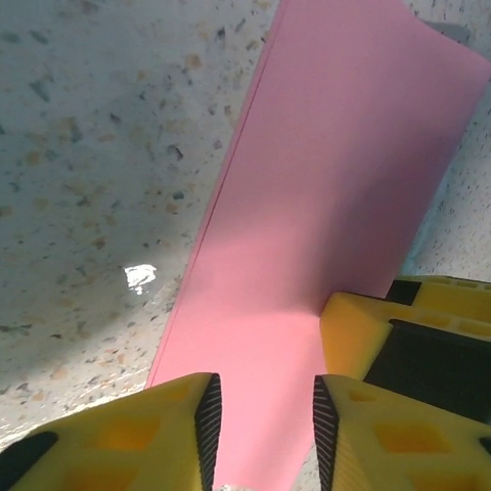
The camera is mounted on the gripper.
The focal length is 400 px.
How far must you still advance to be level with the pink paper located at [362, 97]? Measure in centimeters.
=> approx. 6.3 cm
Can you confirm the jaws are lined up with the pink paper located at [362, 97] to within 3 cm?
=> no
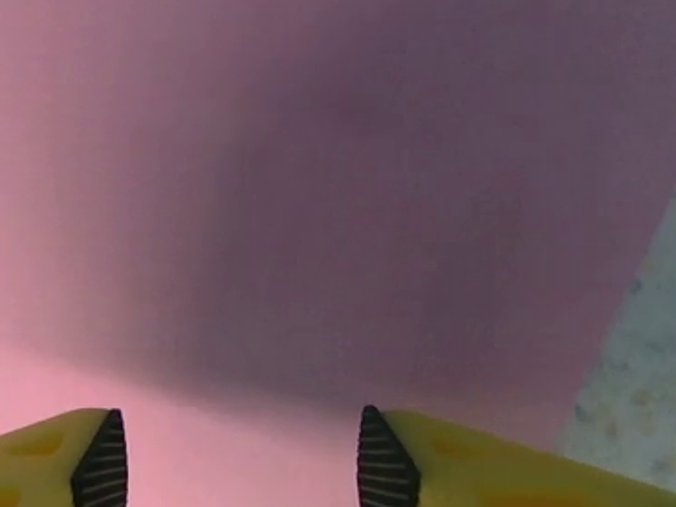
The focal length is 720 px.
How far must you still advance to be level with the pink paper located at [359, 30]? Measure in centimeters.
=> approx. 2.3 cm
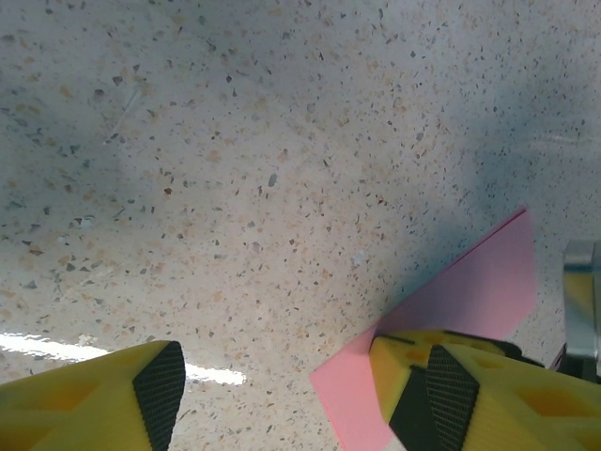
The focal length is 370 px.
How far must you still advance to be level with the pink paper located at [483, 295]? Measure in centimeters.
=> approx. 14.0 cm
